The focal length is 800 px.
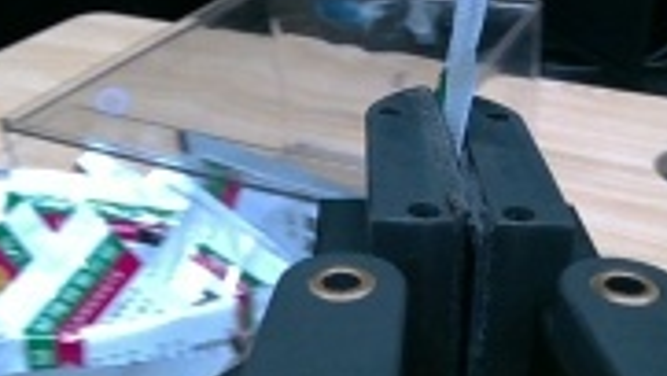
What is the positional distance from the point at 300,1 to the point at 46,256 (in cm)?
25.0

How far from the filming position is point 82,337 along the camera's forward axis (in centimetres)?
20.3

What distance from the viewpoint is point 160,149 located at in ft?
0.943

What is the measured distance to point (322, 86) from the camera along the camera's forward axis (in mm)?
454

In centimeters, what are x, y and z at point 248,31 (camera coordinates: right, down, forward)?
(-4.5, -8.5, 43.1)

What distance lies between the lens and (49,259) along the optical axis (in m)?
0.223

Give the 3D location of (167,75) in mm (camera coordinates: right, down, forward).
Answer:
(-77, -53, 377)

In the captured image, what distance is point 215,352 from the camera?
0.206m

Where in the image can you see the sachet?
(466,49)

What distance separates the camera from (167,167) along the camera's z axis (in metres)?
0.279

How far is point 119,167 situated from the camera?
0.924 feet

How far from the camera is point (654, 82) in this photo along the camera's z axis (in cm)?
185.2

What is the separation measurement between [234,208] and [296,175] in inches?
1.58

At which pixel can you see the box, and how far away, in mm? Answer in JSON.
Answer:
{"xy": [292, 68], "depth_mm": 458}
